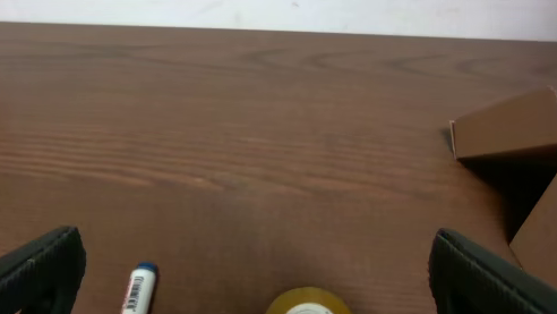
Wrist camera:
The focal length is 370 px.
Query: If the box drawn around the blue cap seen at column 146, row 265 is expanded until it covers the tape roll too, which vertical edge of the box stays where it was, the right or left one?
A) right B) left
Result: B)
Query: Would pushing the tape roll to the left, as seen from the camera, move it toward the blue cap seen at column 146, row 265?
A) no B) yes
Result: B)
